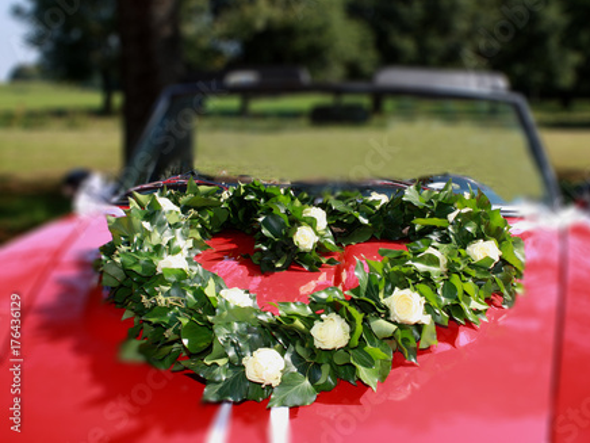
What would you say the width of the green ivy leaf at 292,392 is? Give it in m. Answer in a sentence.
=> The real width of the green ivy leaf at 292,392 is roughly 0.07 m.
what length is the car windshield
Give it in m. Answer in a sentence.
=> In real life, the car windshield is about 1.05 m long.
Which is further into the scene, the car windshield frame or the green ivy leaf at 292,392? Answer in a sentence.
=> Of the car windshield frame and the green ivy leaf at 292,392, the one farther from the camera is the car windshield frame.
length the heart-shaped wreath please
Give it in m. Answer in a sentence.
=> The longest side of the heart-shaped wreath is approximately 0.69 m.
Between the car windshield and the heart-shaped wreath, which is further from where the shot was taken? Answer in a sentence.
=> Of the heart-shaped wreath and the car windshield, the more remote from the camera is the car windshield.
